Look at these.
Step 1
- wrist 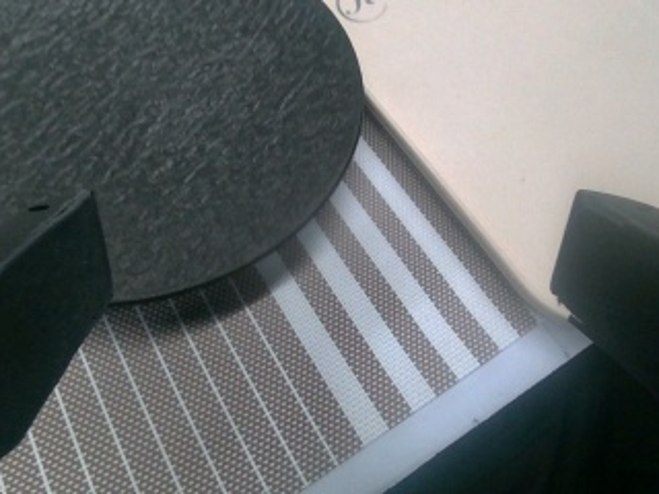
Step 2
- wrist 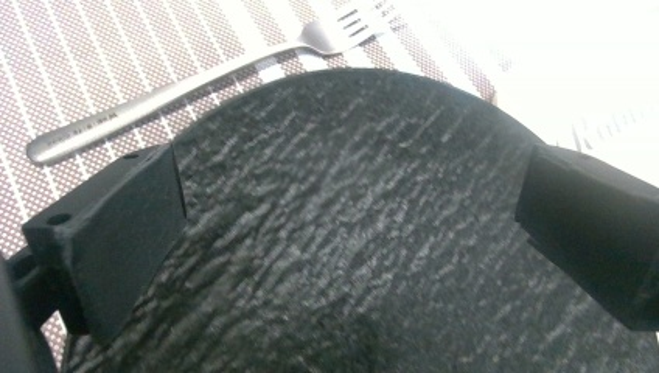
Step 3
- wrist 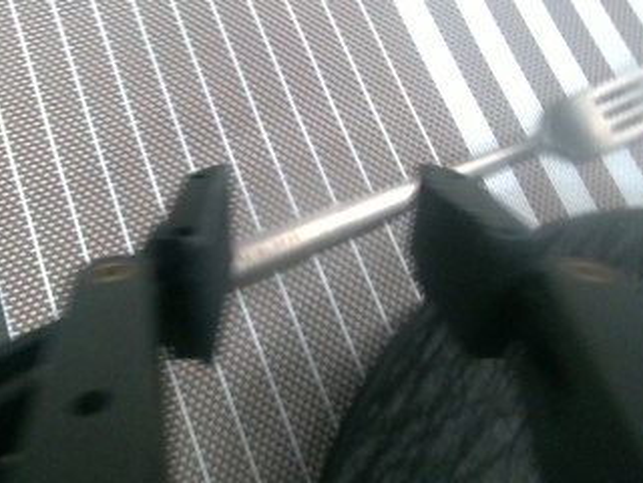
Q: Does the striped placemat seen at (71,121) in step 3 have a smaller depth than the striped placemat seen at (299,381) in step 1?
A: Yes.
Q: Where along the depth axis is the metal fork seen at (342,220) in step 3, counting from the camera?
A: Around 5.5 inches.
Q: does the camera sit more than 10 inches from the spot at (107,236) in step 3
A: No.
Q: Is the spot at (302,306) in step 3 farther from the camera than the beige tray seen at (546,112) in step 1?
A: No.
